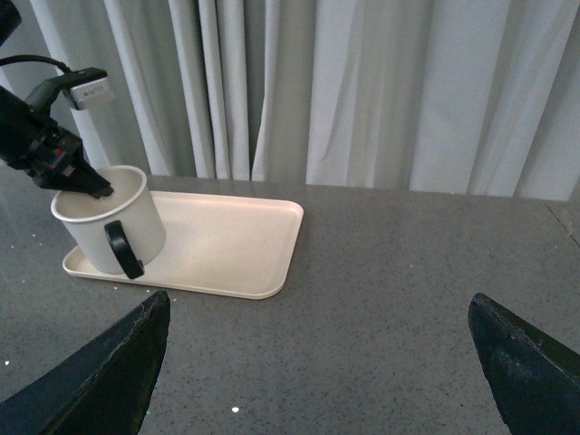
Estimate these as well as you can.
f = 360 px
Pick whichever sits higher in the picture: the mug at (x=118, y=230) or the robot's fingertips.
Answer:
the mug at (x=118, y=230)
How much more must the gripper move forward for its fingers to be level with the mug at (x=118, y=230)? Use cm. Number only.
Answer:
24.3
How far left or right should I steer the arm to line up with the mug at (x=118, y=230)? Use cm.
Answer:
left: 18.8
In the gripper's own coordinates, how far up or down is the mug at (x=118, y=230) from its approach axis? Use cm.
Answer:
down: 12.6
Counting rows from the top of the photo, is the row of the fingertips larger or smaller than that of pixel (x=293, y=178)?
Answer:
larger
